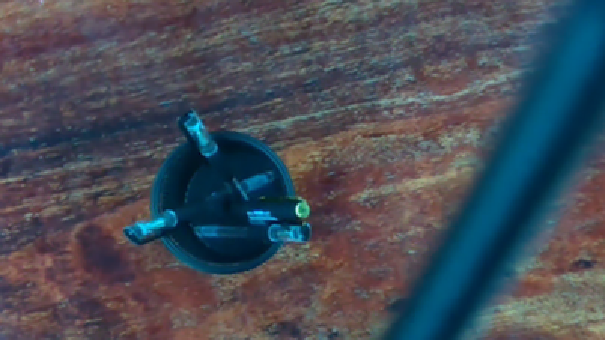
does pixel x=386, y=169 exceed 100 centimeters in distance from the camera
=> no
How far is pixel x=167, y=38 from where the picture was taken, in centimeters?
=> Close to 54 centimeters.
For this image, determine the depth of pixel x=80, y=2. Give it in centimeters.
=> Pixel x=80, y=2 sits about 54 centimeters away.
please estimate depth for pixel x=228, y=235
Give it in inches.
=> The depth is 19 inches.
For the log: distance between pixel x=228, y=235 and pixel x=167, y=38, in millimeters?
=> It comes to 164 millimeters.
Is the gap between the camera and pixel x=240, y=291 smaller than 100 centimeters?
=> yes
